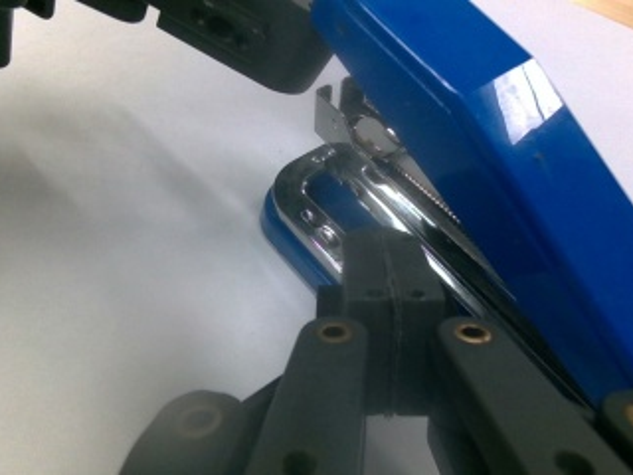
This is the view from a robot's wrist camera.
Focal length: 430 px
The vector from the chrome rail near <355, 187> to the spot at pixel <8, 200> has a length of 12 centimetres.
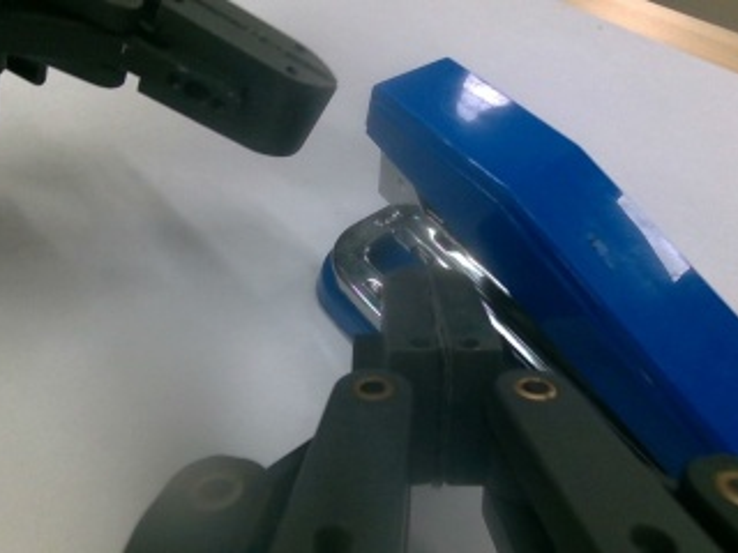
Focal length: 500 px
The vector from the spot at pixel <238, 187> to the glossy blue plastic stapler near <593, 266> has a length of 13 centimetres.
